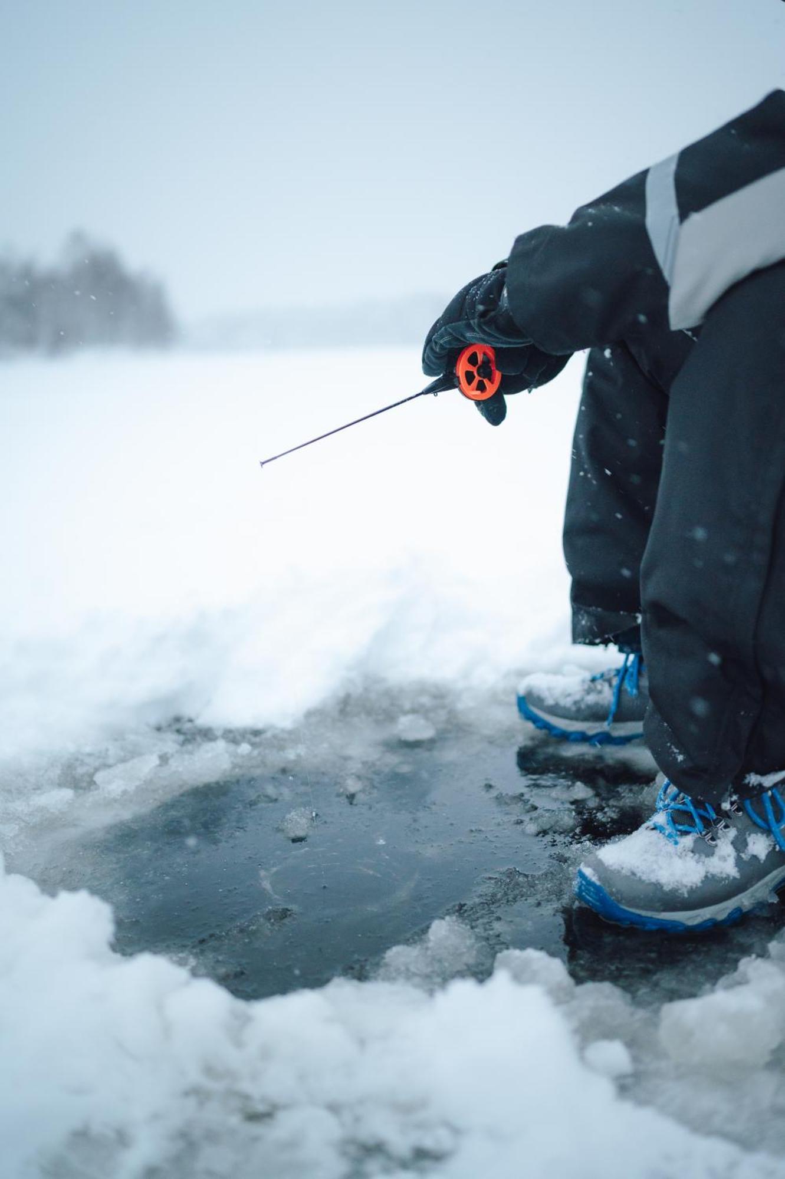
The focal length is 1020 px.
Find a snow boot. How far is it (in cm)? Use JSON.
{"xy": [588, 704], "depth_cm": 159.6}
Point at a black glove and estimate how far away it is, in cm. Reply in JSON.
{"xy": [493, 330], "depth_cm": 129.4}
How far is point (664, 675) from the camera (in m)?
1.149
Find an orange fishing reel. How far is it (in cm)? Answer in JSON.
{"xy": [465, 377], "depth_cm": 142.0}
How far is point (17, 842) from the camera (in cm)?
135.4
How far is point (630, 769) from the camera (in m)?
1.530
